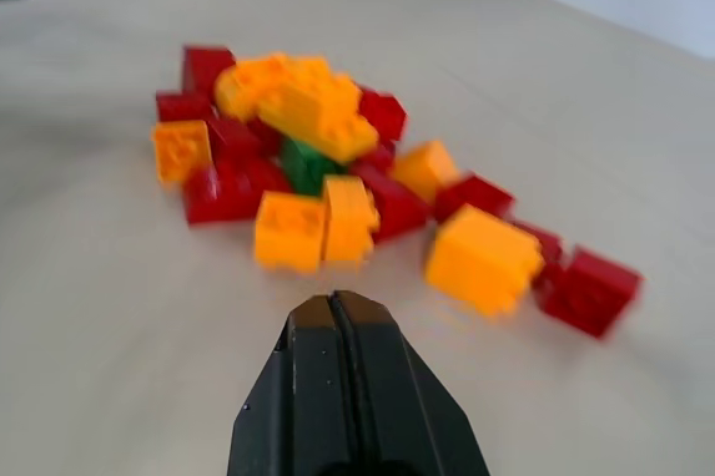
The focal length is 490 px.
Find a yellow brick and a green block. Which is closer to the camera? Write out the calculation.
Yellow brick: at (292, 221), depth ≈ 23.1 cm
Green block: at (306, 167), depth ≈ 25.8 cm
Depths: 23.1 < 25.8
Closer to the camera: yellow brick
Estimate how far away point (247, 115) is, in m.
0.285
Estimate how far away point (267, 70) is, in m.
0.295
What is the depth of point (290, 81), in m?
0.253
